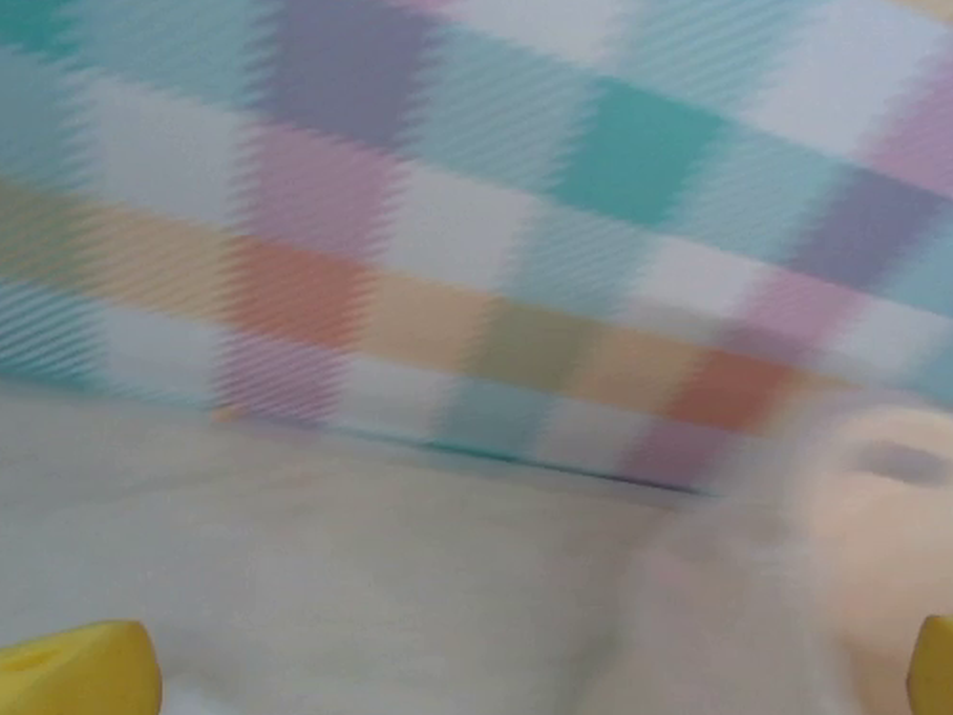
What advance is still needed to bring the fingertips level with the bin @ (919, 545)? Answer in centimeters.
29.0

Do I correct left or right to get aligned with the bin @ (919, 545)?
right

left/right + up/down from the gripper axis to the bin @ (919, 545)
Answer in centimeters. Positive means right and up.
[23.8, -21.7]

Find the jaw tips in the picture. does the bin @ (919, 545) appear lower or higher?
higher

